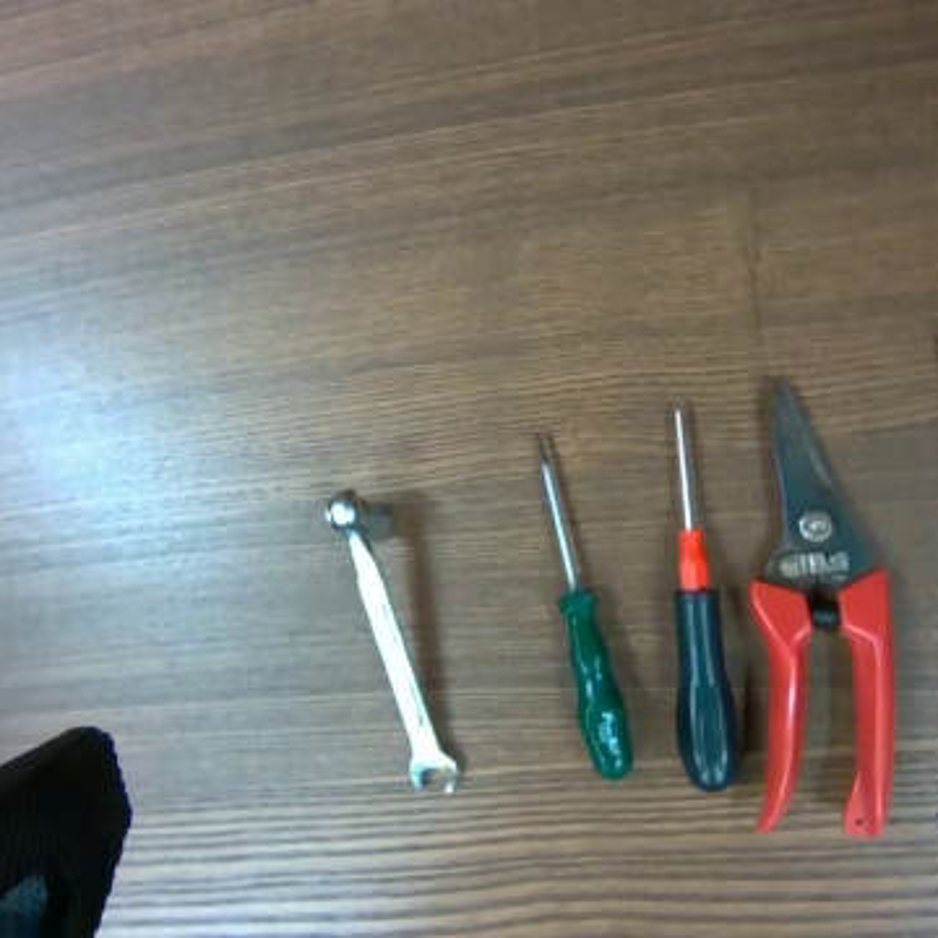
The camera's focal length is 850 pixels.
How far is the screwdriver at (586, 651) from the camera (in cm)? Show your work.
Physical size ≈ 12.7 cm
Edge pixels: (539, 460), (618, 776)
Apparent size = √((618 − 539)² + (776 − 460)²) = 326 px
Depth = focal length × physical size / apparent size = 850 × 12.7 / 326 = 33.1 cm
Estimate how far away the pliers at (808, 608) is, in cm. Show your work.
Physical size ≈ 4.9 cm
Edge pixels: (754, 610), (889, 606)
Apparent size = √((889 − 754)² + (610 − 606)²) = 135 px
Depth = focal length × physical size / apparent size = 850 × 4.9 / 135 = 30.9 cm
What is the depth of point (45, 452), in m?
0.378
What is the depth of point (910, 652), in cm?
32.3
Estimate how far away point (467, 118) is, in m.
0.357
